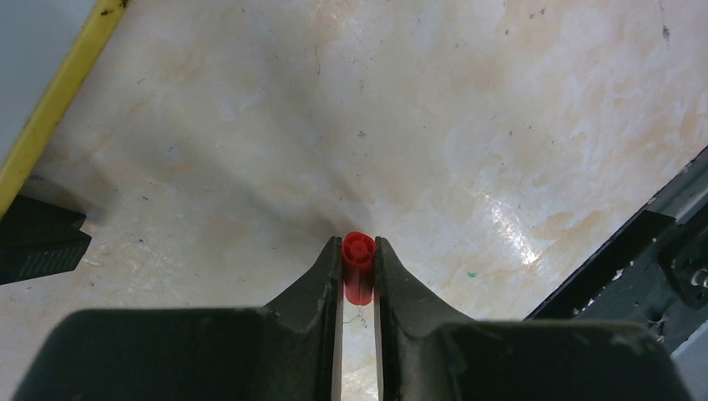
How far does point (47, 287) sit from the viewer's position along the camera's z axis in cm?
12.7

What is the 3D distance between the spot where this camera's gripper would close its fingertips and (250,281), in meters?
0.048

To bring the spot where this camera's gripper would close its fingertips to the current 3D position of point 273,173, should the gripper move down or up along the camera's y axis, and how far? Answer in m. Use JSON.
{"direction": "up", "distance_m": 0.030}

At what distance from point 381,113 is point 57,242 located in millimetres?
113

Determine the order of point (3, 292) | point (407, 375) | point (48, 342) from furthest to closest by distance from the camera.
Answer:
point (3, 292), point (407, 375), point (48, 342)

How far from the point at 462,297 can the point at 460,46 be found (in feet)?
0.407

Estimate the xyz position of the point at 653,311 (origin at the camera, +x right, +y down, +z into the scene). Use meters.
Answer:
(0.203, 0.076, 0.246)

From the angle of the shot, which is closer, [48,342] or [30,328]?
[48,342]

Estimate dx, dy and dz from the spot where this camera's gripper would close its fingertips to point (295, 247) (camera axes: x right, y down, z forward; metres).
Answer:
(-0.027, 0.000, 0.002)

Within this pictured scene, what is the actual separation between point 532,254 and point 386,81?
0.127 m

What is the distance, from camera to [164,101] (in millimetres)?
118

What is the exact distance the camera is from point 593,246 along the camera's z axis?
21.0 centimetres

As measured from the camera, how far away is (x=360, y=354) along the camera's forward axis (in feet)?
0.604

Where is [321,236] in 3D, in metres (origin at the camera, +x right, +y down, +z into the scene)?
(-0.017, 0.015, 0.153)

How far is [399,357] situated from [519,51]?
0.137 m

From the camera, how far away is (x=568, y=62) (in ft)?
0.527

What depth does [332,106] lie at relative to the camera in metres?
0.135

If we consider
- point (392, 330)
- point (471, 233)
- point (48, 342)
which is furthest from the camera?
point (471, 233)

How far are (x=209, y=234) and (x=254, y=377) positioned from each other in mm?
109

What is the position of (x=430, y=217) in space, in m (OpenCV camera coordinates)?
(0.033, 0.008, 0.167)

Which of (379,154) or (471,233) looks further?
(471,233)

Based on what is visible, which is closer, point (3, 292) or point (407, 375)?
point (407, 375)

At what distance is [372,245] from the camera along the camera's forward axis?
5.30 inches

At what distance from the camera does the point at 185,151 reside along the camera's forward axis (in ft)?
0.411

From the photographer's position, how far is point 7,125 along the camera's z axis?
8.0 centimetres

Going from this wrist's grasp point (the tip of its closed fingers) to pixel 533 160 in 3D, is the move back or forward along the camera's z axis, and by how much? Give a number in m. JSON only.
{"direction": "forward", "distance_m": 0.025}

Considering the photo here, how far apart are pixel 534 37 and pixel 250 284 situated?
0.159 meters
